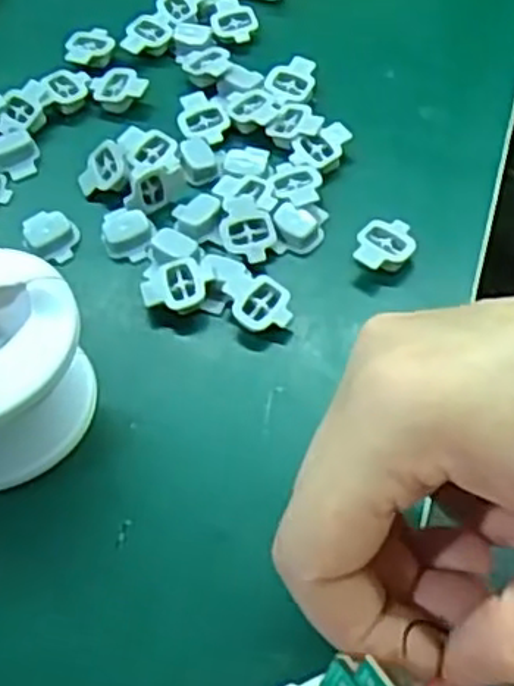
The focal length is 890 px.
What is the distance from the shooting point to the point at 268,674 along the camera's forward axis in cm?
27.7

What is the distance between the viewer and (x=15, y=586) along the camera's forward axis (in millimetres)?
298

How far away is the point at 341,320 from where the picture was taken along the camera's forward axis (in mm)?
340

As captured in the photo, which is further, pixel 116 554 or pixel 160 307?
pixel 160 307

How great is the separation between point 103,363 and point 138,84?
0.454 ft

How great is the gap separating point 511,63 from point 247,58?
0.416 feet

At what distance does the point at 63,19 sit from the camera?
444 millimetres

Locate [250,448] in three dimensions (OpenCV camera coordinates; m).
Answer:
(-0.002, 0.036, 0.318)

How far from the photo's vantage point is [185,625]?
28.6 cm

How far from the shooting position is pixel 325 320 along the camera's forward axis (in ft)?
1.114

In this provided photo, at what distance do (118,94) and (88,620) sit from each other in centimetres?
22.5

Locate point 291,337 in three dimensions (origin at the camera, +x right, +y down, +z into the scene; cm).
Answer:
(1.3, -0.3, 33.6)

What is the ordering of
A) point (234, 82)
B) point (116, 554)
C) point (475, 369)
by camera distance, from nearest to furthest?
1. point (475, 369)
2. point (116, 554)
3. point (234, 82)

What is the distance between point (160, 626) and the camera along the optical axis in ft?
0.942

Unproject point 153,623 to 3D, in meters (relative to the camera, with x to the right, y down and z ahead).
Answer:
(-0.032, 0.085, 0.288)

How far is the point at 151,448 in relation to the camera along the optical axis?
32.1cm

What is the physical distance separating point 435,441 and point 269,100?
232 millimetres

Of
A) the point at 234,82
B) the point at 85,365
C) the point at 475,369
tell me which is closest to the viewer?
the point at 475,369

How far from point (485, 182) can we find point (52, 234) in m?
0.183

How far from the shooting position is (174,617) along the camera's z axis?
0.288 m

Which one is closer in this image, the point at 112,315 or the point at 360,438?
the point at 360,438

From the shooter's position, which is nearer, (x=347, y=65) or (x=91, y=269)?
(x=91, y=269)

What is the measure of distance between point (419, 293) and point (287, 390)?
0.065 meters
